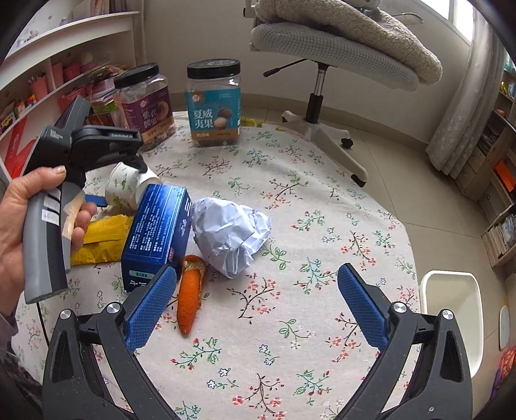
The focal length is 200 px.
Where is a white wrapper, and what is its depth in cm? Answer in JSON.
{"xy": [230, 231], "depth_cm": 17.8}
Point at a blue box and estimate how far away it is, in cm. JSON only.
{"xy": [156, 241], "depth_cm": 18.9}
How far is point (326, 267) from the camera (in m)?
0.227
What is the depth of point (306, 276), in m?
0.219
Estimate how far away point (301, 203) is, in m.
0.293
